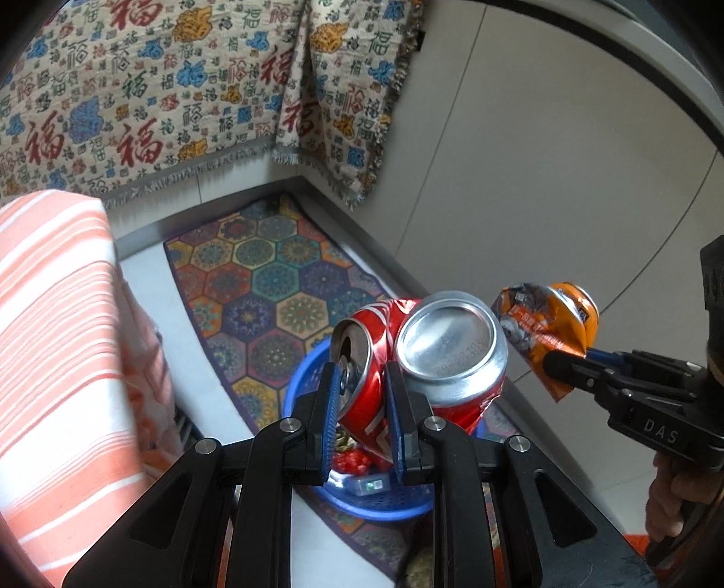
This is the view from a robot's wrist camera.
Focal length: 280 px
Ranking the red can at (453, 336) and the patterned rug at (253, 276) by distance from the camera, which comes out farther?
The patterned rug
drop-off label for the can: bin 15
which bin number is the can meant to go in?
the can should go in bin 15.
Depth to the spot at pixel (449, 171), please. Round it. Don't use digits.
Forty-seven centimetres
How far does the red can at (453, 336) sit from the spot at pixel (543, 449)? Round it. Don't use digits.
Sixty-seven centimetres
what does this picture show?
two grippers holding crushed drink cans over a patterned rug, with a basket below one of them.
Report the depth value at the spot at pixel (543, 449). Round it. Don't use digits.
Fifty-one centimetres
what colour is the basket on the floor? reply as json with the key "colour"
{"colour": "blue"}
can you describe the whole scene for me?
a black gripper is holding a crushed can above a round basket on the floor, and a second hand-held gripper on the right holds another crumpled can. there's a colourful hexagon-patterned rug underneath, with striped fabric on the left. a cloth covered in chinese characters hangs at the back against pale panels.
